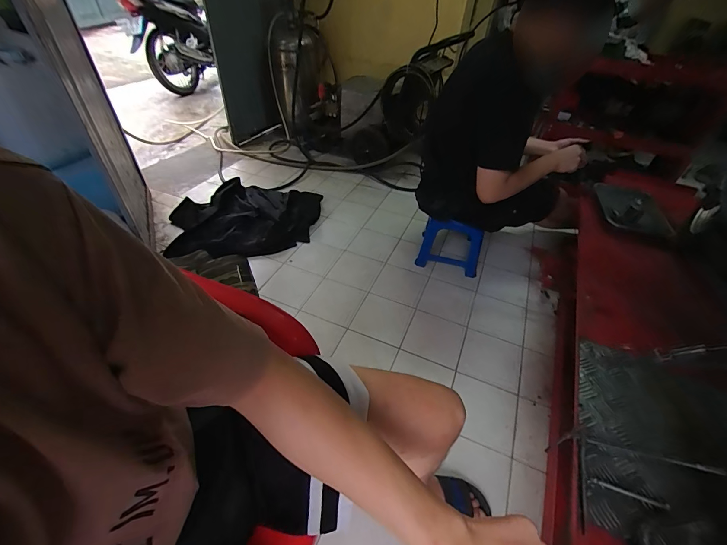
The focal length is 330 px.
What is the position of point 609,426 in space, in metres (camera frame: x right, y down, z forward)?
(0.492, 0.310, 0.667)

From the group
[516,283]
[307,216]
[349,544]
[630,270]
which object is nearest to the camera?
[349,544]

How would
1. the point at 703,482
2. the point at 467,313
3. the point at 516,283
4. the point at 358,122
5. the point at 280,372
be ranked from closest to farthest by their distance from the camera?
the point at 280,372 → the point at 703,482 → the point at 467,313 → the point at 516,283 → the point at 358,122

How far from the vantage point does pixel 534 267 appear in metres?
1.52

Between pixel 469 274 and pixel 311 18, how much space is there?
6.073 ft

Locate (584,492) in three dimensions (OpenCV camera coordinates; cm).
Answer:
(38.1, 38.1, 57.6)

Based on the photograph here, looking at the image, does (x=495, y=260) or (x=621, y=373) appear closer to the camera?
(x=621, y=373)

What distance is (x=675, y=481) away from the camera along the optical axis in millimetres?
593

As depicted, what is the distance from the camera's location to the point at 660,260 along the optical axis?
3.373 feet

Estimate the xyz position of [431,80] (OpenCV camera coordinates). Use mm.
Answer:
(383, -1078, 1874)

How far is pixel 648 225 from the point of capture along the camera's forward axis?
1184mm

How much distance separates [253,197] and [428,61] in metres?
1.22

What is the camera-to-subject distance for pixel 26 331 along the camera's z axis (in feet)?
0.56

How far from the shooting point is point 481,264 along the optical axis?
149.5cm

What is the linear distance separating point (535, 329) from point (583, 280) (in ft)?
1.08

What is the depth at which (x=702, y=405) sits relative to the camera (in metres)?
0.73

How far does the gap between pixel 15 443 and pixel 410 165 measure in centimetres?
206.8

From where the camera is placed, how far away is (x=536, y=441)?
951mm

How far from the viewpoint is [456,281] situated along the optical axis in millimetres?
1418

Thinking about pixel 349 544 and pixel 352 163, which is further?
pixel 352 163

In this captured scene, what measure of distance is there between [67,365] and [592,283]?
1139 mm

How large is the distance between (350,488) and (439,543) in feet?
0.29
